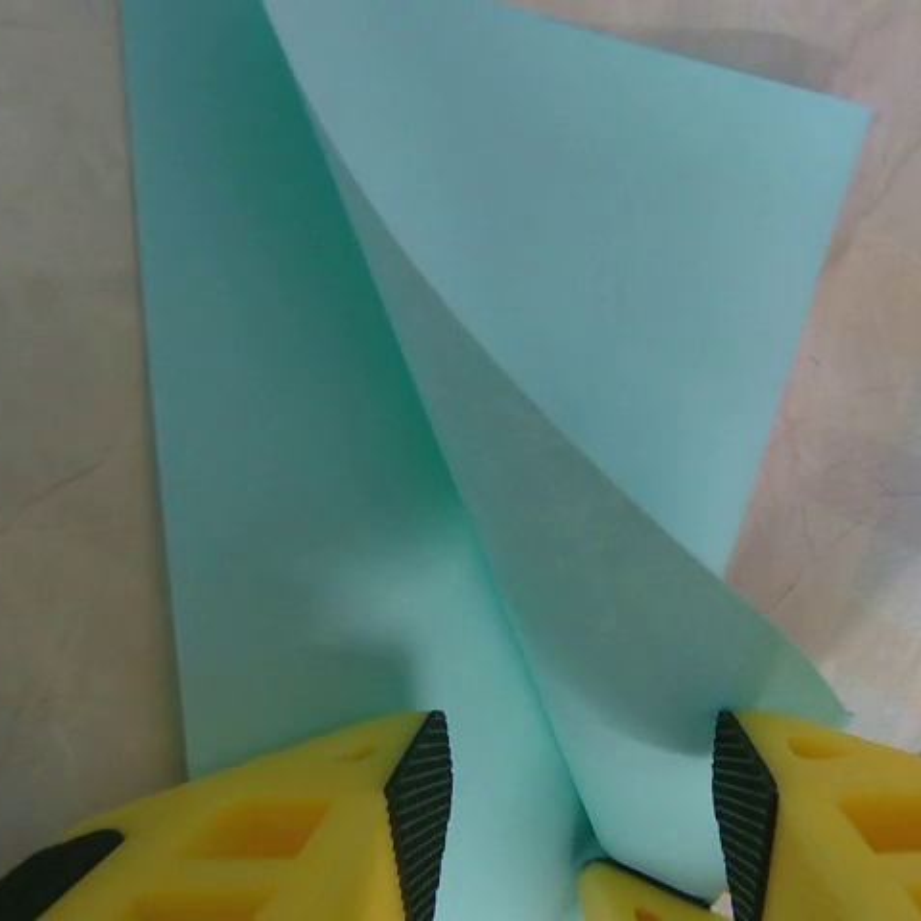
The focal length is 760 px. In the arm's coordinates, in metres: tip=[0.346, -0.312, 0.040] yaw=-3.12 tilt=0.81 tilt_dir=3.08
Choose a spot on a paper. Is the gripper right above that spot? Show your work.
Paper: pixel (547, 288)
Spot straight below the gripper: (480, 671)
Error right in the image: about 0.011 m
Error up in the image: about 0.052 m
Image right, in the arm's axes = (cos(yaw), sin(yaw)) = (cos(-3.12), sin(-3.12)) = (-1.000, -0.022)
Image up, in the arm's axes = (-sin(yaw), cos(yaw)) = (0.022, -1.000)
Move = error right * image right + error up * image up = 0.011 * (-1.000, -0.022) + 0.052 * (0.022, -1.000) = (-0.010, -0.052) m
Target = tip + move = (0.346, -0.312) + (-0.010, -0.052) = (0.336, -0.364) m
Distance to move = sqrt((-0.010)^2 + (-0.052)^2) = 0.053 m
Lined up (within 0.02 m)? 0.053 >= 0.02, so no
